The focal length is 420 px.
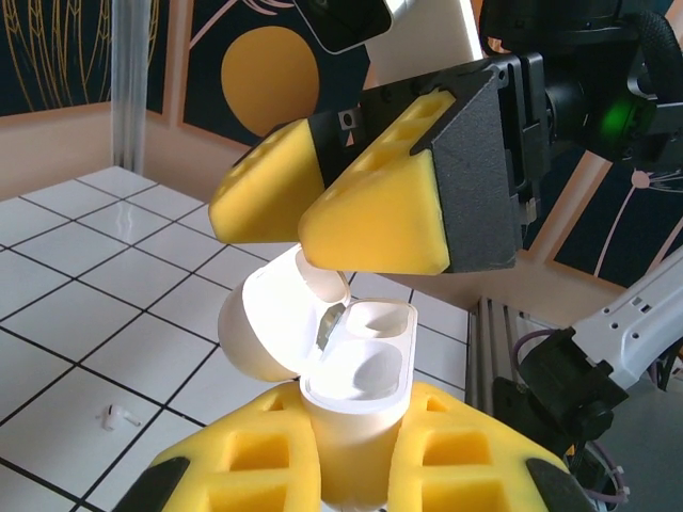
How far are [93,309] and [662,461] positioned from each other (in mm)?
722

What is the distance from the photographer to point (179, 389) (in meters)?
0.425

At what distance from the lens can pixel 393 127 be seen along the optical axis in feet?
0.412

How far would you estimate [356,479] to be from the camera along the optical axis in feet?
0.250

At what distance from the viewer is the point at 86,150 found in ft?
2.438

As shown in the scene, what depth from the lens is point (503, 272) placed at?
0.735 m

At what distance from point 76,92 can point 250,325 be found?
0.782m

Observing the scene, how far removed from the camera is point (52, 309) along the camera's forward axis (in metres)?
0.463

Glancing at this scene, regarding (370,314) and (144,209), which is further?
(144,209)

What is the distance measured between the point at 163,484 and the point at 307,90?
711 mm

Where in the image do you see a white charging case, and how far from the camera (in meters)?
(358, 368), 0.087 meters

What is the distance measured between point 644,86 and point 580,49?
3.7 cm

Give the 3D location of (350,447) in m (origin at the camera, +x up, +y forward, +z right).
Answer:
(-0.033, 0.074, 0.002)

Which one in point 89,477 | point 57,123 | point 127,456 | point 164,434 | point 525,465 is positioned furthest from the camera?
point 57,123

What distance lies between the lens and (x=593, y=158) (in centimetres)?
61.9

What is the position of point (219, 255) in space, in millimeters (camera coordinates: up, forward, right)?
(4, 642, -183)

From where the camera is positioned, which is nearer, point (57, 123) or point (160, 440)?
point (160, 440)

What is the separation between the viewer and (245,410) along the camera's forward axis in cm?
7.6
